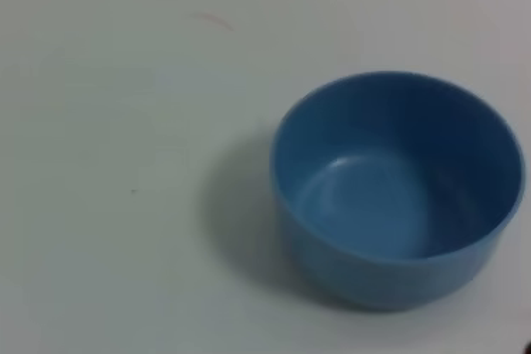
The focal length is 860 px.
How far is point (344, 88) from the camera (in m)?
0.445
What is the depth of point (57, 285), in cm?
44.5
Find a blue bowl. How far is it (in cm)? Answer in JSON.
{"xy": [400, 169], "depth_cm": 46.5}
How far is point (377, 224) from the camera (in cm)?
44.8
